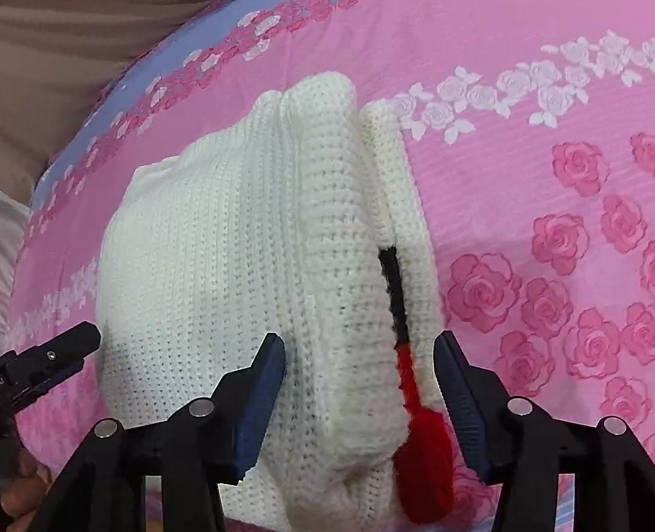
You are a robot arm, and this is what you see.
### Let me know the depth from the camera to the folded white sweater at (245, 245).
Depth: 15.3 centimeters.

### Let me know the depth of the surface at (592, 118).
Depth: 14.7 centimeters.

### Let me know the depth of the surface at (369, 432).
Depth: 11.1 centimeters.

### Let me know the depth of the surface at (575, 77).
Depth: 15.7 centimeters.

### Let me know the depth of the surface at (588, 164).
Depth: 14.5 centimeters.

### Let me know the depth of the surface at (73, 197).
Depth: 47.3 centimeters.

